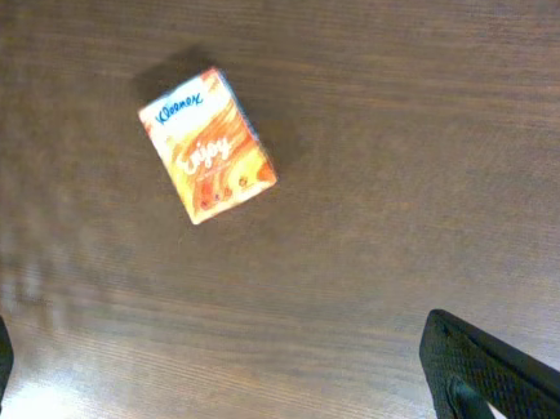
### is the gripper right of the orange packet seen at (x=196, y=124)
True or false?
True

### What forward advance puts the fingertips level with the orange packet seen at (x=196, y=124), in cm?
15.7 cm

